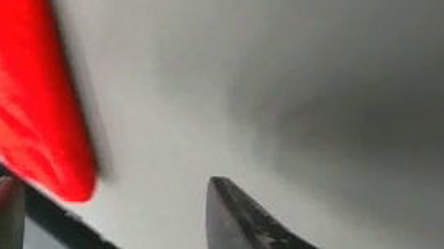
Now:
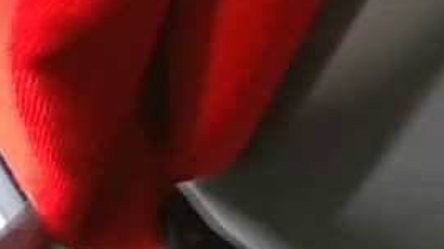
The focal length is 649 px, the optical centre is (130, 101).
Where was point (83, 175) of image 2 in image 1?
moved
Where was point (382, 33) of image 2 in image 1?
moved
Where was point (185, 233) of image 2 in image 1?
on the gripper
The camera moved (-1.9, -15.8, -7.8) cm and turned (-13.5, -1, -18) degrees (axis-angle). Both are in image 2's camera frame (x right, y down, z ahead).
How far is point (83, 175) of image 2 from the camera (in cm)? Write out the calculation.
Match in image 1: it moved, so can't triangulate
Estimated depth ≈ 10.4 cm
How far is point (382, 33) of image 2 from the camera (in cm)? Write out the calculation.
Match in image 1: it moved, so can't triangulate
Estimated depth ≈ 7.3 cm
